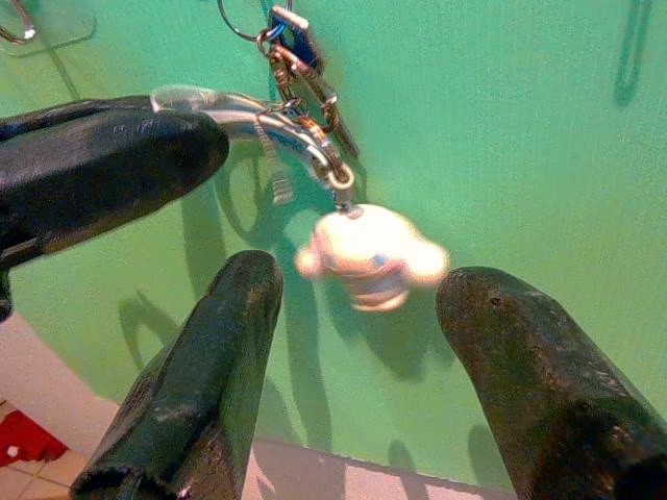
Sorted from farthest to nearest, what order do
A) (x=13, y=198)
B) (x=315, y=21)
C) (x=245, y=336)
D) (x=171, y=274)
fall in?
1. (x=171, y=274)
2. (x=315, y=21)
3. (x=13, y=198)
4. (x=245, y=336)

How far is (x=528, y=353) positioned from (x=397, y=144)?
8.2 centimetres

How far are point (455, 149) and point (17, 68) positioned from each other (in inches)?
6.91

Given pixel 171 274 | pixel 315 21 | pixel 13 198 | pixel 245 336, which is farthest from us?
pixel 171 274

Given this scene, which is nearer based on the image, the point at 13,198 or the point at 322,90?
the point at 13,198

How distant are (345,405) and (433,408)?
0.179 feet

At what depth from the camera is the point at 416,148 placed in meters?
0.132

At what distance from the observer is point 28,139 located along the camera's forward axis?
0.097 m

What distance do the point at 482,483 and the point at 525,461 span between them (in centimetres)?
20.6

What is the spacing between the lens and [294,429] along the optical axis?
29.0 cm

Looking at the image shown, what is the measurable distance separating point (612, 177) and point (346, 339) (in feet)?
0.419

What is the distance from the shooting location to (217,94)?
12.4 centimetres

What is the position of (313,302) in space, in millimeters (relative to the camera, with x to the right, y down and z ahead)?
(-9, 26, 193)

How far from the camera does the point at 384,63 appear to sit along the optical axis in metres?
0.120

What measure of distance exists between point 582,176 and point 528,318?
0.070 metres

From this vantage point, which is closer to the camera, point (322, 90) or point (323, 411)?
point (322, 90)

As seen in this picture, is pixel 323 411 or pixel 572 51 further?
pixel 323 411

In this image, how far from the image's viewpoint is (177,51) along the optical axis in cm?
14.0

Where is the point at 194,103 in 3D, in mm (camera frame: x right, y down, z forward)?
(-40, -41, 121)

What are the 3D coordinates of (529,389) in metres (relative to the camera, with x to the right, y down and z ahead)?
(0.031, 0.023, 0.067)

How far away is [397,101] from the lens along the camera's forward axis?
0.125 m

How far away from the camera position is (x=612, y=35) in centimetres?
9.9

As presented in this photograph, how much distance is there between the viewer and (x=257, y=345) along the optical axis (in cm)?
8.0
